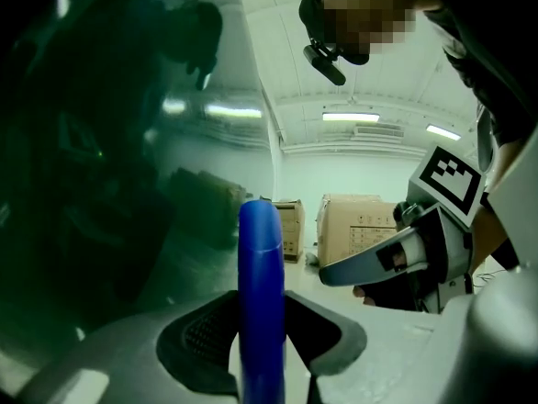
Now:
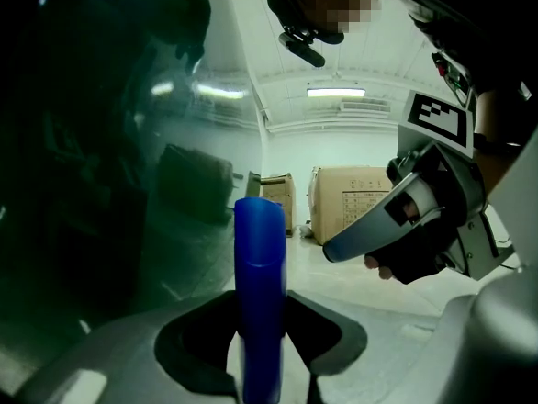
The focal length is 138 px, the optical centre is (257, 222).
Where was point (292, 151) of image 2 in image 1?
[304, 173]
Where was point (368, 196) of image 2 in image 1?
[375, 232]
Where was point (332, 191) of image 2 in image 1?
[340, 225]
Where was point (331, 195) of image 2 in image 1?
[339, 229]
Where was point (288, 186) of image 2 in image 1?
[297, 213]
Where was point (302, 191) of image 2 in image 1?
[311, 215]
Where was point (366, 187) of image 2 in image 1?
[374, 223]
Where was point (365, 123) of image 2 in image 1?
[378, 148]
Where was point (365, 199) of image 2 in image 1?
[372, 235]
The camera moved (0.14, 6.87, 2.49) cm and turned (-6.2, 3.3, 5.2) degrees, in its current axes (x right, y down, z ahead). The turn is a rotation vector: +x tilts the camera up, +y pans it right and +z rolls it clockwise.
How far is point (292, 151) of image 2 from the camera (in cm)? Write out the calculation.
Same point in image 1: (304, 173)
Lens distortion: too large to triangulate
Depth by eye ≈ 319.0 cm
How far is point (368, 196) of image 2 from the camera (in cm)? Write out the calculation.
Same point in image 1: (375, 232)
Lens distortion: too large to triangulate
Depth by eye ≈ 60.8 cm
